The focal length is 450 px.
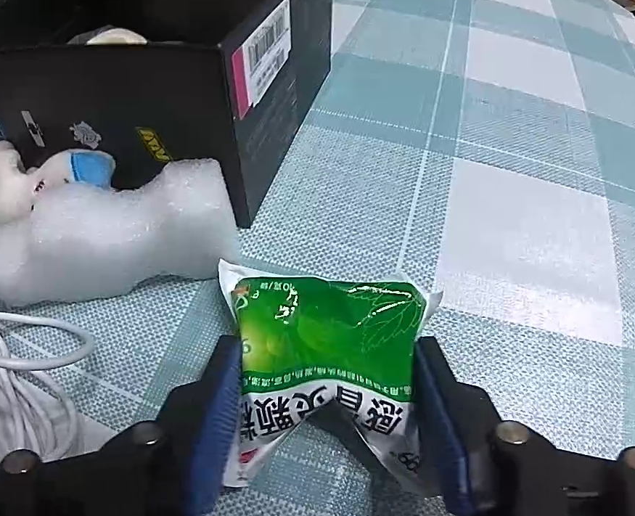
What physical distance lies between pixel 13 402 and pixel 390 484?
122 millimetres

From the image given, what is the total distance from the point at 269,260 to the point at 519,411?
3.86 inches

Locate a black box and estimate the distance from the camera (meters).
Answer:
(133, 86), 0.123 meters

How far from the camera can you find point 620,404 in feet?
0.39

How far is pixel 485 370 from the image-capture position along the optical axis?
132 mm

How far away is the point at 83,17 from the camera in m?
0.22

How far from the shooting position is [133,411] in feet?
0.41

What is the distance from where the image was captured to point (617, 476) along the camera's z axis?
0.06 metres

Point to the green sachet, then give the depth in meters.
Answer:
(329, 340), 0.117 meters

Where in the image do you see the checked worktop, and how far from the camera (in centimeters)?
(525, 173), 18.3 centimeters

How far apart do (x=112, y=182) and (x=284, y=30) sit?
89 mm

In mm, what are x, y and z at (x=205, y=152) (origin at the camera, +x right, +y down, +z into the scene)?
(-36, -34, 137)

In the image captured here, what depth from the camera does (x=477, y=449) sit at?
2.90 inches

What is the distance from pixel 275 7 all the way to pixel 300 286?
9.1 cm

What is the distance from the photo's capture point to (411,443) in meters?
0.11

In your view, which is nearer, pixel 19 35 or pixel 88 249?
pixel 88 249

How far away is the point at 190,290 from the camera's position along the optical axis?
0.491ft

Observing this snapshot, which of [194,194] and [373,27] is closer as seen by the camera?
[194,194]

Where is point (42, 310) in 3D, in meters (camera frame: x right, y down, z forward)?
(-0.103, 0.021, 0.144)

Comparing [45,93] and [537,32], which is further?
[537,32]
